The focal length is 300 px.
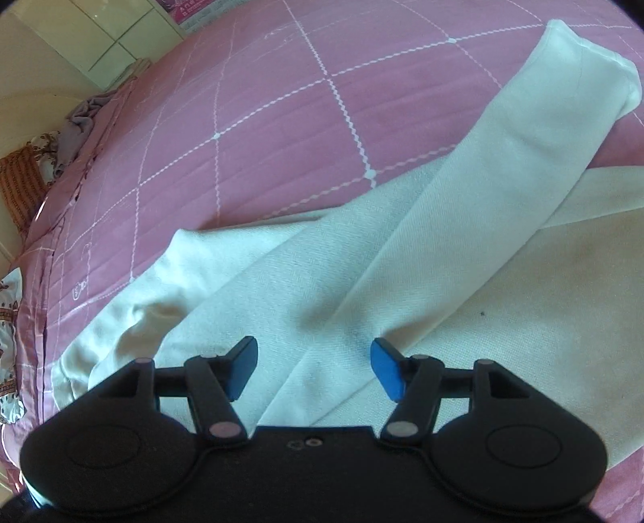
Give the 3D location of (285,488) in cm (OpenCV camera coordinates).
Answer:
(-0.5, 3.7, 4.2)

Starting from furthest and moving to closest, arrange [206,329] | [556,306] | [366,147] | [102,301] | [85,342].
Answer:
[102,301] > [85,342] > [366,147] > [206,329] > [556,306]

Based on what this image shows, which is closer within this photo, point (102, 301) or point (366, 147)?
point (366, 147)

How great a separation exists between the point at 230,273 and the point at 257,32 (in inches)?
21.01

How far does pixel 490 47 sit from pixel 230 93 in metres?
0.328

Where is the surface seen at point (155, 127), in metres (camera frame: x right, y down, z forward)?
(-0.281, -0.255, 0.422)

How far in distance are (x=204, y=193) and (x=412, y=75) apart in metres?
0.244

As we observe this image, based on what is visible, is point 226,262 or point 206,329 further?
point 226,262

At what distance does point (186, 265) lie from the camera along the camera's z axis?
25.4cm

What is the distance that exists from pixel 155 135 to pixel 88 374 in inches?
14.91

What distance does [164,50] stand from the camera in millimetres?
1144

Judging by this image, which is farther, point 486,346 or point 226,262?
point 226,262

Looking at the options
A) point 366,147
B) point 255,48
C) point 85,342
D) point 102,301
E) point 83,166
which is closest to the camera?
point 366,147

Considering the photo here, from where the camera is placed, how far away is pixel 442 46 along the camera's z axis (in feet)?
0.743

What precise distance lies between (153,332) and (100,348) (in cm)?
14.4

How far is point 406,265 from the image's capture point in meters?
0.146

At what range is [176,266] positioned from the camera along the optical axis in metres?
0.261

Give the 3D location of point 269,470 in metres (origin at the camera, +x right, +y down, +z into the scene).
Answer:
(-0.009, 0.036, 0.046)

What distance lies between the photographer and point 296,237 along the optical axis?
18.0 cm

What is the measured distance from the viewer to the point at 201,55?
0.555 metres

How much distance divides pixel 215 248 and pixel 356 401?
0.541ft

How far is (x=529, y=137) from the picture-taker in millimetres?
148

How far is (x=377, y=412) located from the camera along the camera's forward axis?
148 millimetres
